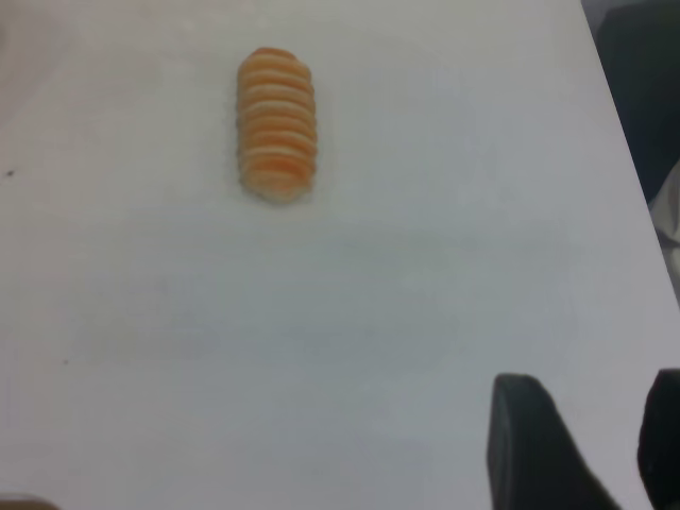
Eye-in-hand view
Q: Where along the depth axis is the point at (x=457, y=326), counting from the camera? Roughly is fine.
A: 46 centimetres.
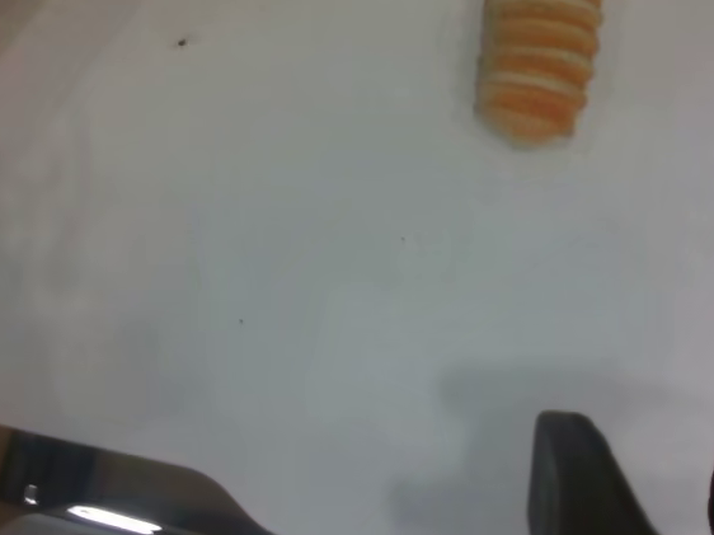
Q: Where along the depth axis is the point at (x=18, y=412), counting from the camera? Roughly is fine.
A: 44 centimetres.
